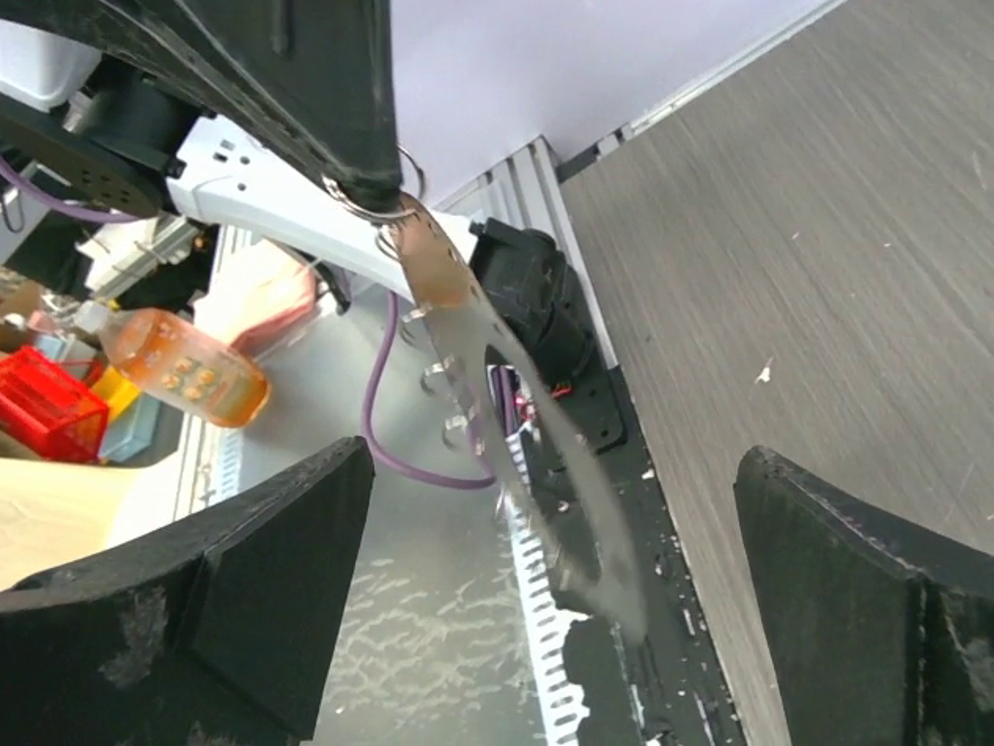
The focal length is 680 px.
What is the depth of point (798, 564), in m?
0.11
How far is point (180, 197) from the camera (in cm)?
43.2
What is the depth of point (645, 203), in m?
0.63
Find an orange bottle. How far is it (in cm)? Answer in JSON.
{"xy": [167, 356], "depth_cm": 70.6}
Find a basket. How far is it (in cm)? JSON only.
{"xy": [51, 414], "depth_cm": 259.1}
